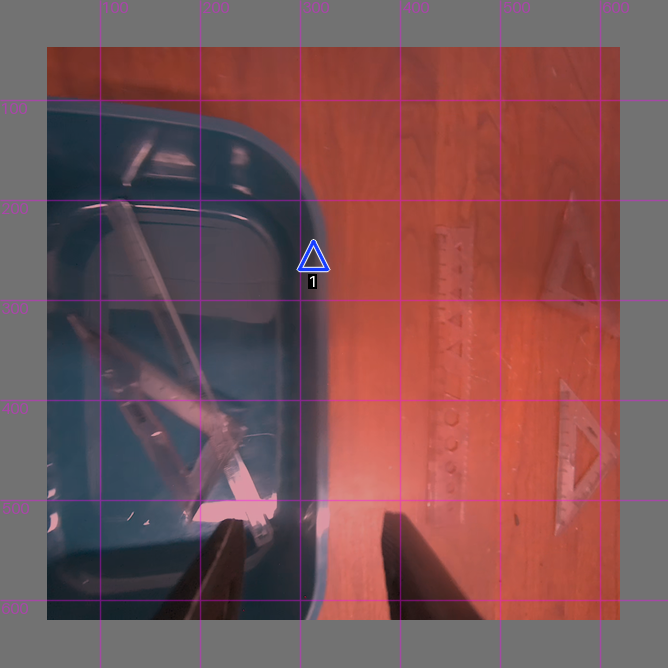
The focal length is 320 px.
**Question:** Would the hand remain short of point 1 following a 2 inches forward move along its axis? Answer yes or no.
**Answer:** Yes

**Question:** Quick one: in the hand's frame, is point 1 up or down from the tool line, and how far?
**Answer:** Up by 2 inches

